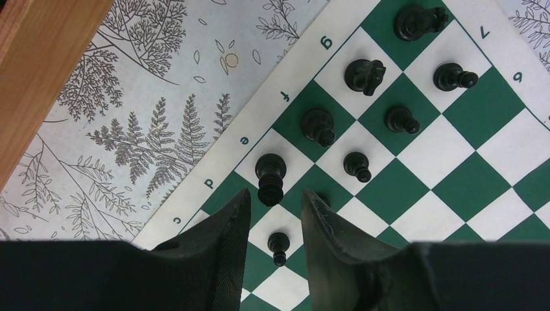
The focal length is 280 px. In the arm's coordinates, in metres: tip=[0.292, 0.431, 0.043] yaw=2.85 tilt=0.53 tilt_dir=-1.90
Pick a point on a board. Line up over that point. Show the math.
Board: at (457, 187)
Where the gripper would land: (276, 193)
Offset right in the picture: about 0.124 m
Offset up in the picture: about -0.015 m, ignoring height (the point only appears above the landing spot because of the viewpoint)
Picture right, in the arm's axes = (cos(yaw), sin(yaw)) = (cos(2.85), sin(2.85)) = (-0.958, 0.287)
Picture up, in the arm's axes = (-sin(yaw), cos(yaw)) = (-0.287, -0.958)
Move = offset right * picture right + offset up * picture up = 0.124 * (-0.958, 0.287) + (-0.015) * (-0.287, -0.958) = (-0.114, 0.050) m
Target = tip + move = (0.292, 0.431) + (-0.114, 0.050) = (0.178, 0.481) m
Length of the move = sqrt((-0.114)^2 + 0.050^2) = 0.124 m
Lined up to begin with (within 0.02 m)? 0.124 >= 0.02, so no
